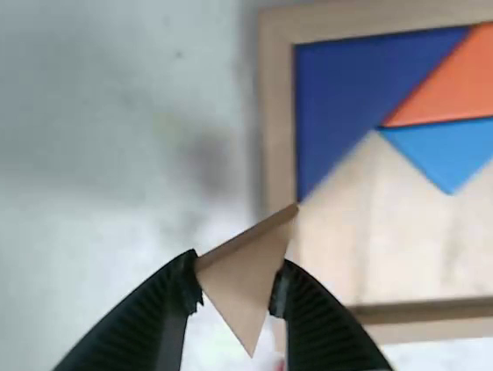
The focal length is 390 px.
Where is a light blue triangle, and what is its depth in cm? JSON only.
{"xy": [449, 149], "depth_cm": 12.6}
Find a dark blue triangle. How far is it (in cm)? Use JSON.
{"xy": [353, 97], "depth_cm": 12.0}
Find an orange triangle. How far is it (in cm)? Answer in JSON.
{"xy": [467, 79], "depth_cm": 11.8}
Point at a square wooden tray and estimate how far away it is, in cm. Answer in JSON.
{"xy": [274, 114], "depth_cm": 12.2}
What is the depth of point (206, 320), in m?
0.16
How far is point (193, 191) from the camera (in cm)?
13.6
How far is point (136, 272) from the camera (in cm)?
14.8
